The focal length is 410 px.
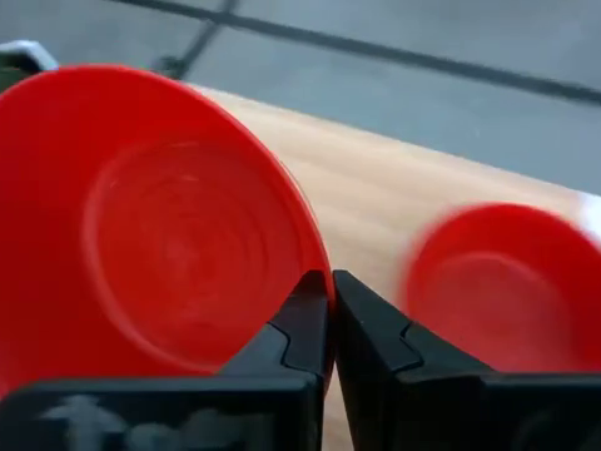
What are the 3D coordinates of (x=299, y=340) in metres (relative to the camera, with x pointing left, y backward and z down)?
(0.000, -0.069, 0.019)

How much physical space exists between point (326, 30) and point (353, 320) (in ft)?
6.59

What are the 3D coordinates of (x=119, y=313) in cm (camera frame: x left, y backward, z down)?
(7.0, -15.6, 3.4)

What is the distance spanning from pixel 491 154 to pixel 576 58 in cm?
60.4

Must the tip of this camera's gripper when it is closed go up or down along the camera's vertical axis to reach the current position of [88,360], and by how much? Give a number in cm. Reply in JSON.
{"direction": "down", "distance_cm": 3.0}

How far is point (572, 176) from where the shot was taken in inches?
54.52

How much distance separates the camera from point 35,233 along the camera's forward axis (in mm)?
144

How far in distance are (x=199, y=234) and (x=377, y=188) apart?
18.6 cm

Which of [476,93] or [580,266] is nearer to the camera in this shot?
[580,266]

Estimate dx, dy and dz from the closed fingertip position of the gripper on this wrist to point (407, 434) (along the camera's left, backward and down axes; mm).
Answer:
(-5, 52, 11)

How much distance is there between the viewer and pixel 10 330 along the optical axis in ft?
0.45

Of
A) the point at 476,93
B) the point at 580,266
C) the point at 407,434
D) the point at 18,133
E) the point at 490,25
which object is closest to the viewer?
the point at 407,434

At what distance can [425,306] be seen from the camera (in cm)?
25.5

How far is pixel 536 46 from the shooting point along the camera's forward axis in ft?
5.47

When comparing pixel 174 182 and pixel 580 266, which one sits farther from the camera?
pixel 580 266

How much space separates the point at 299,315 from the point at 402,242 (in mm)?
219

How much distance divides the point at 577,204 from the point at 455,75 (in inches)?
61.30

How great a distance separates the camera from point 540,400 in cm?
3.4

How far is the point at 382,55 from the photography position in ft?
5.75

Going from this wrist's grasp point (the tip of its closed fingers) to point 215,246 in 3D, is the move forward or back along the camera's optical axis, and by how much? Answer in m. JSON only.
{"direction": "forward", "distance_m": 0.040}

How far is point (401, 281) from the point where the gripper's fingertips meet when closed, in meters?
0.13

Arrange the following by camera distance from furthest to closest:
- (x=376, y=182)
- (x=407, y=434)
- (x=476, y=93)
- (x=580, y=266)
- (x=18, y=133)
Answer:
(x=476, y=93) → (x=376, y=182) → (x=580, y=266) → (x=18, y=133) → (x=407, y=434)

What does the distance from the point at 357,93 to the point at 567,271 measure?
155.5 cm

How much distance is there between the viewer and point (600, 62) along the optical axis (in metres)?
1.59

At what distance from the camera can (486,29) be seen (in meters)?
1.75

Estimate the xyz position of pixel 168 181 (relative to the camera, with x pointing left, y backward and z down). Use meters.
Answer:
(0.048, -0.147, -0.016)

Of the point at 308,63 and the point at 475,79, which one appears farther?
the point at 308,63
